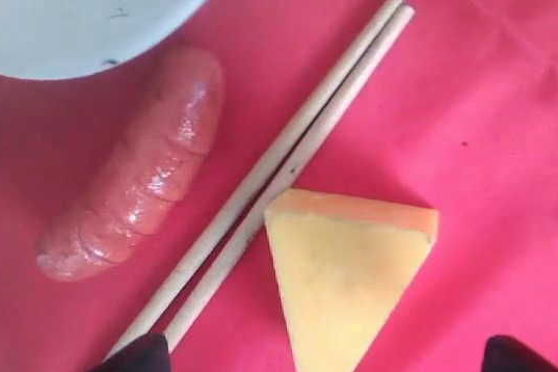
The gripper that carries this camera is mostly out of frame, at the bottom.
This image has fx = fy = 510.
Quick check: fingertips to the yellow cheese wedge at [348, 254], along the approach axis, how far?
Estimated 3.3 centimeters.
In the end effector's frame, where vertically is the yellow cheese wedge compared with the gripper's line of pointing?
It's 1.4 centimeters up.
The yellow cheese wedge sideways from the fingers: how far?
Estimate: 0.8 centimeters right.
